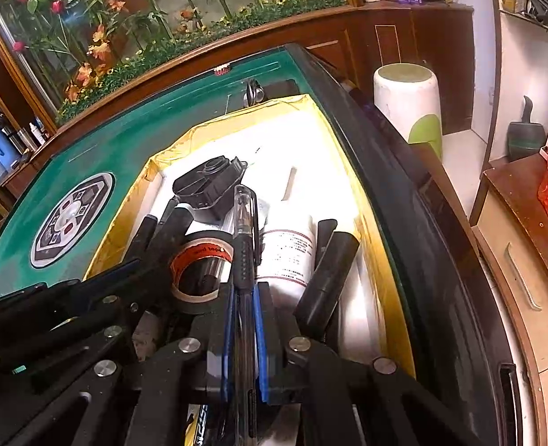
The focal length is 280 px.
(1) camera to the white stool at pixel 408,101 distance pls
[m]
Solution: 0.870 m
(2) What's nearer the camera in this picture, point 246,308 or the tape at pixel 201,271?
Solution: point 246,308
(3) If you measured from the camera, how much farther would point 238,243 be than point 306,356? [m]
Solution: 0.066 m
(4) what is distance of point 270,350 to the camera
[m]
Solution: 0.077 m
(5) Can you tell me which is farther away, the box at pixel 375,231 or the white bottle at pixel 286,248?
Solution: the white bottle
